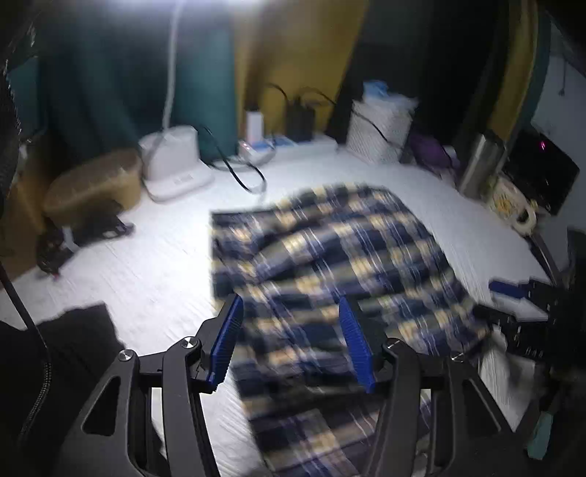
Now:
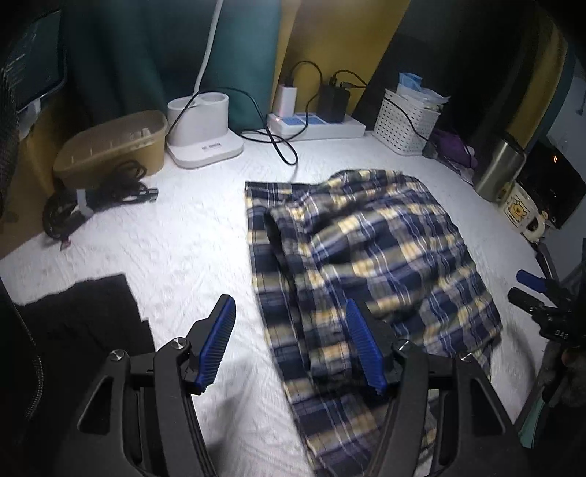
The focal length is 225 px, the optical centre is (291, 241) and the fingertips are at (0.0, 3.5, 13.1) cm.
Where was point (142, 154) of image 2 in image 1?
[118, 192]
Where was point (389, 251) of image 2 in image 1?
[339, 267]
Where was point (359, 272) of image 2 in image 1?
[303, 289]
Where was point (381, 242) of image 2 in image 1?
[330, 258]
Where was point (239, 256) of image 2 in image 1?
[204, 284]
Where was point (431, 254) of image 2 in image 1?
[392, 268]
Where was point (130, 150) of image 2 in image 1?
[107, 188]
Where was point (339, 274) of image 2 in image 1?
[281, 291]
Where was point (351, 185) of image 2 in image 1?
[302, 204]
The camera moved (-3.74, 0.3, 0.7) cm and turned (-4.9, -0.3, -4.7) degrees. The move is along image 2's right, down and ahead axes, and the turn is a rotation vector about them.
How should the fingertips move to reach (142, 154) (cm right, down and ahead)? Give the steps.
In image 1: (118, 192)
Lens distortion: too large to triangulate
Depth by eye ≈ 20.1 cm
Right of the camera ≈ -17.0 cm
Down from the camera ≈ -9.9 cm
Offset = (right, down, depth) - fingertips = (-17.0, -9.9, 20.1) - (0.0, 3.5, 13.1) = (-17.0, -13.4, 7.0) cm
Between the fingers? no
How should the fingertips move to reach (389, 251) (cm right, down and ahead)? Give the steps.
In image 1: (339, 267)
Lens distortion: too large to triangulate
Depth by eye ≈ 17.2 cm
Right of the camera ≈ 8.1 cm
Down from the camera ≈ 0.8 cm
Offset = (right, down, depth) - fingertips = (8.1, 0.8, 17.2) - (0.0, 3.5, 13.1) = (8.1, -2.7, 4.1) cm
Between the fingers? no
